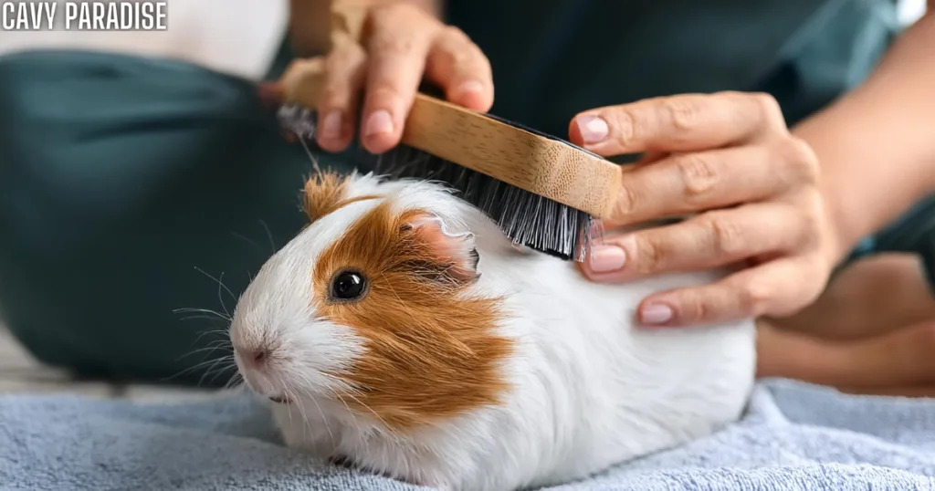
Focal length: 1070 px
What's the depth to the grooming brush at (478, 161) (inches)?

15.7 in

